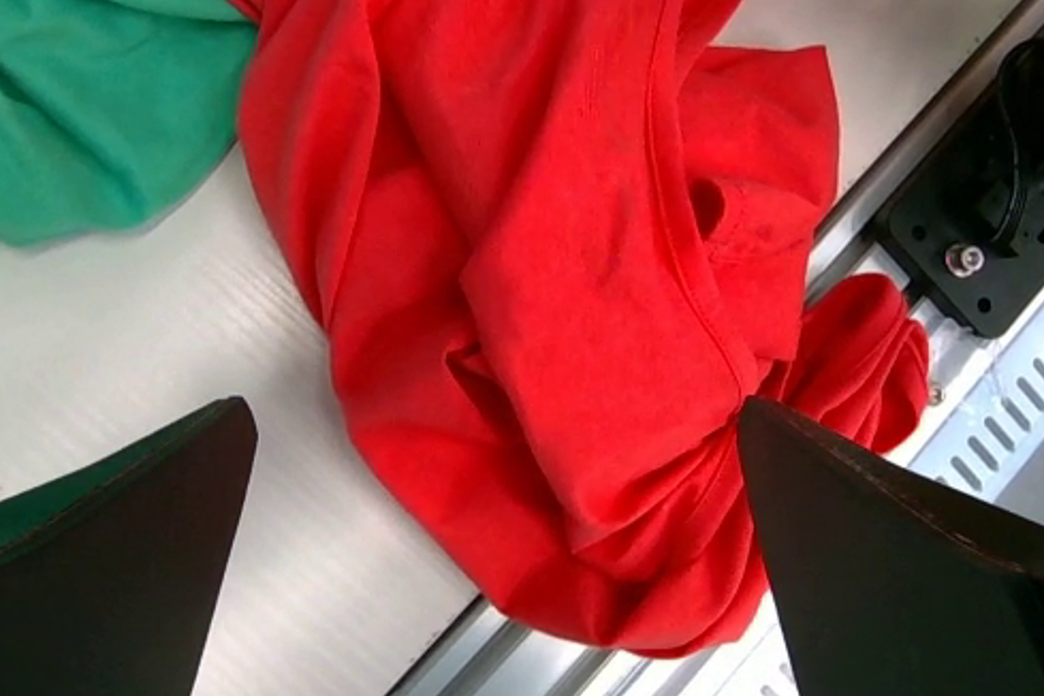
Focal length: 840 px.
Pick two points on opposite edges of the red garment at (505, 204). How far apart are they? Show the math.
Real span ~ 19.7 cm
Endpoints: (289, 261), (835, 119)
Span in the image = sqrt((835 - 289)**2 + (261 - 119)**2) = 564 px
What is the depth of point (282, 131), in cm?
25.8
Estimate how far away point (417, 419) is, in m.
0.258
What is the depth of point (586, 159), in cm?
23.9
